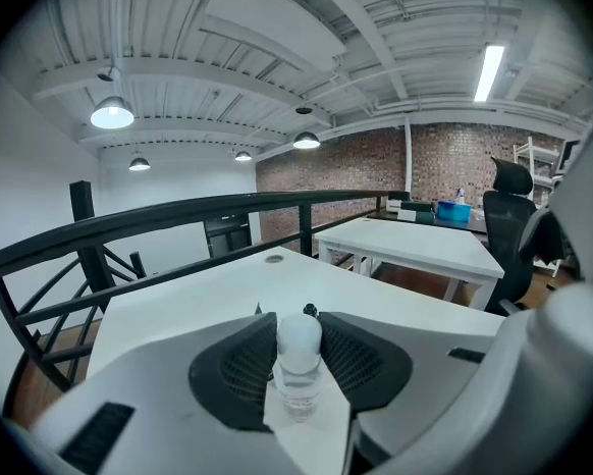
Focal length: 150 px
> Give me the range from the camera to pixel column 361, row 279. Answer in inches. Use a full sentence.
Pixel column 361, row 279 appears at a camera distance of 14.8 inches.
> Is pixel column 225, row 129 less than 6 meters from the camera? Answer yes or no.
Yes
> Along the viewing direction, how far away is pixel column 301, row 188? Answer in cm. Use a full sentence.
The depth of pixel column 301, row 188 is 480.9 centimeters.
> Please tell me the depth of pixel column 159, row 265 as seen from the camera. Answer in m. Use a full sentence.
The distance from the camera to pixel column 159, row 265 is 3.893 meters.
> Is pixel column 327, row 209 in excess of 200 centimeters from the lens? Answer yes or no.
Yes
